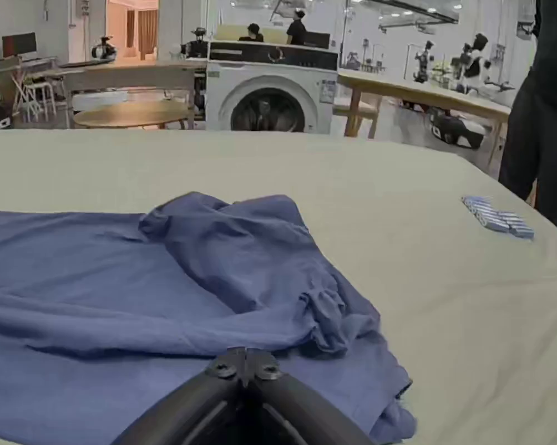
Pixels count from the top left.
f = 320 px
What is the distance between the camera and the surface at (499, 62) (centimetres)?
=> 474.8 centimetres
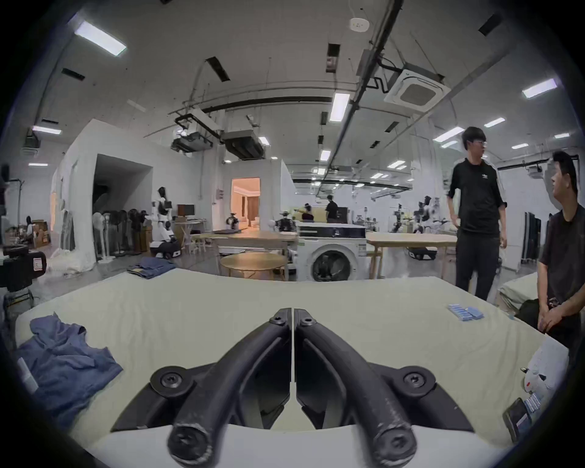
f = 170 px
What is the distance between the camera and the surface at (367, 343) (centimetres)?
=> 40.1 centimetres
